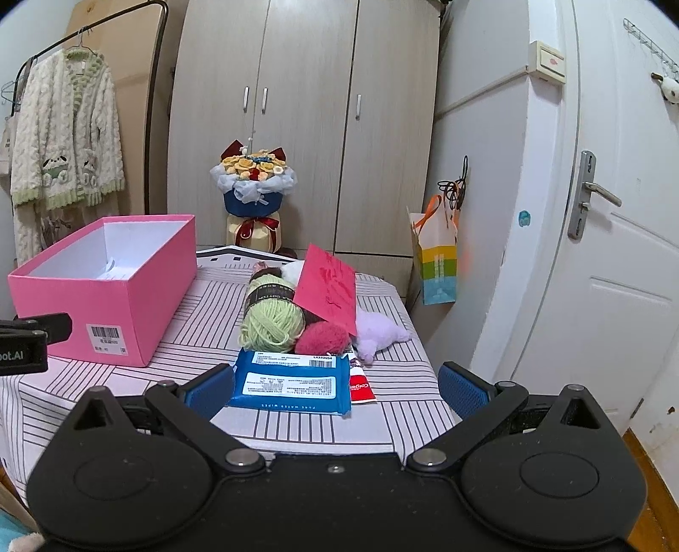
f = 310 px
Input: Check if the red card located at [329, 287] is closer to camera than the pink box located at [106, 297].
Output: no
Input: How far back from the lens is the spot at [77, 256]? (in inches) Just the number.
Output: 15.7
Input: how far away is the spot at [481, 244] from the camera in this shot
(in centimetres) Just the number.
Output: 76.9
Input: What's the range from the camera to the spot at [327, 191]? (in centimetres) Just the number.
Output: 118.2
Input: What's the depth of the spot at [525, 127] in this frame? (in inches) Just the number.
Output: 21.0
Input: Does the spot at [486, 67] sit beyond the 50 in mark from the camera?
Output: no
